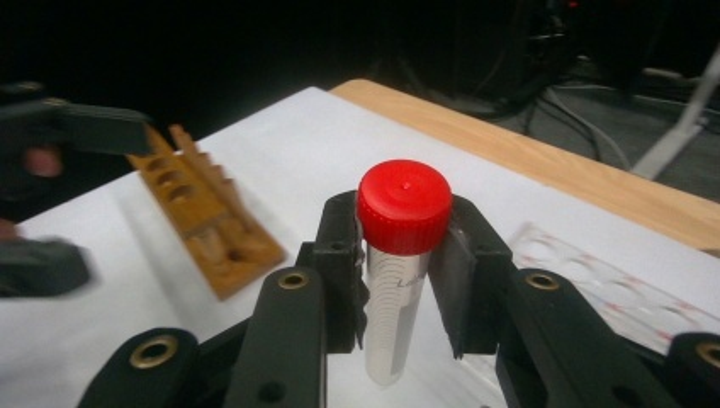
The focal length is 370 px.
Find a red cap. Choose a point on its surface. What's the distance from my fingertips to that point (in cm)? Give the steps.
Where the fingertips would meet: pixel (388, 225), depth ≈ 11.2 cm
Red cap: pixel (403, 191), depth ≈ 8.0 cm
Ahead = object depth - fingertip depth = 8.0 - 11.2 = -3.2 cm
Right of the fingertips ≈ 0.1 cm
Down from the fingertips ≈ -0.9 cm
Distance = √(ahead² + right² + down²) = √((-3.2)² + 0.1² + (-0.9)²) = 3.3 cm
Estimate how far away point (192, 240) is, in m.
0.351
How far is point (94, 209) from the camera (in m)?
0.429
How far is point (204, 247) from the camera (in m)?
0.292
